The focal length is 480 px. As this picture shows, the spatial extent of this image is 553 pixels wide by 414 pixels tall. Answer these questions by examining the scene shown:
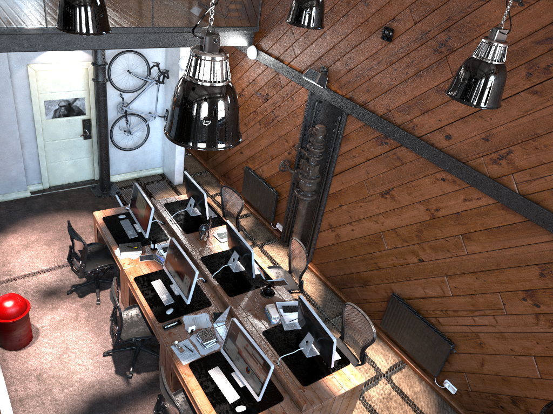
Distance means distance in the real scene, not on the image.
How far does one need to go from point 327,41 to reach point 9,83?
189 inches

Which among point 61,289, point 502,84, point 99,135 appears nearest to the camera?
point 502,84

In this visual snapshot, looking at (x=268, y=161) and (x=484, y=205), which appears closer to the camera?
(x=484, y=205)

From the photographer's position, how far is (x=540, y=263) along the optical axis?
4.75 m

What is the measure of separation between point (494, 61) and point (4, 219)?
291 inches

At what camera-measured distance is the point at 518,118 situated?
4621 mm

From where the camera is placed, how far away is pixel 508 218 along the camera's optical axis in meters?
4.91

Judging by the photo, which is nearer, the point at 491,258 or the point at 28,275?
the point at 491,258

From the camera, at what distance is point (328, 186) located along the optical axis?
23.1 ft

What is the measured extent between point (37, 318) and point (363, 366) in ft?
14.0

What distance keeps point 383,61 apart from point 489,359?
12.1ft

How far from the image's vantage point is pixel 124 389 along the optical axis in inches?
217

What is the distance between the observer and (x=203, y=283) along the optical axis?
6.11 metres

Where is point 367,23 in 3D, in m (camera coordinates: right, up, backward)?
(1.11, 2.24, -5.85)

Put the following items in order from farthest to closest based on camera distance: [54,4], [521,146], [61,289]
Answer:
[61,289], [54,4], [521,146]

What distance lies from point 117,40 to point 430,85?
4189mm

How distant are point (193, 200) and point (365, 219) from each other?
8.45 feet

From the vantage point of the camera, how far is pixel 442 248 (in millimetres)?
5667

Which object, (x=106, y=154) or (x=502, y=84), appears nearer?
(x=502, y=84)

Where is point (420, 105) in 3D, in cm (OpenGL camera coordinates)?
(165, 116, -549)

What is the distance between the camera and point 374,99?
602cm

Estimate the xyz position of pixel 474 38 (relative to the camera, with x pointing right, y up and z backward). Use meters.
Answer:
(1.98, 1.70, -4.80)

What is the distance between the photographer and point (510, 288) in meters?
5.06
